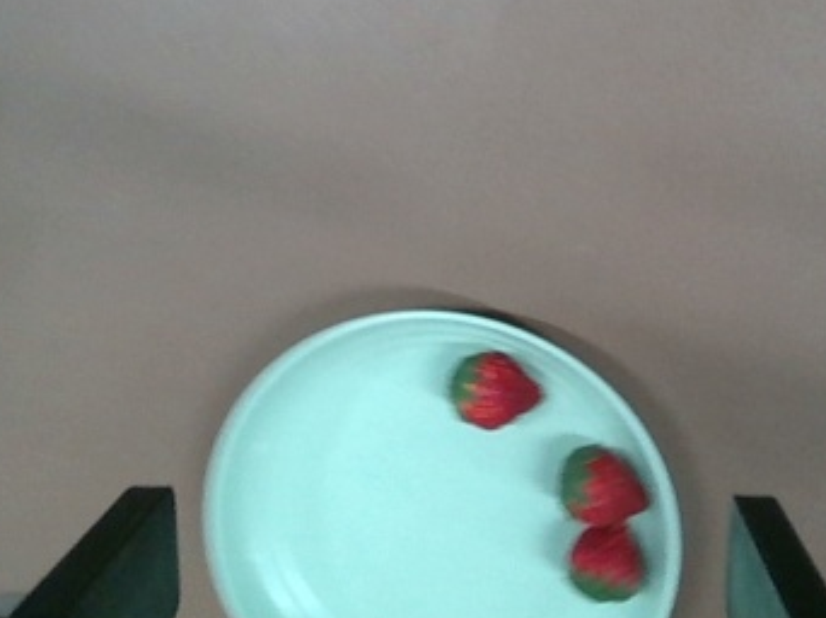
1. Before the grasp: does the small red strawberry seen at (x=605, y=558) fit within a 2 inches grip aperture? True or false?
True.
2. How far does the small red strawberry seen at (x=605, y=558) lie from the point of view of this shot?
The depth of the small red strawberry seen at (x=605, y=558) is 14.8 inches.
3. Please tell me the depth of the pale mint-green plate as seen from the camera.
Relative to the camera, the pale mint-green plate sits at a depth of 16.3 inches.
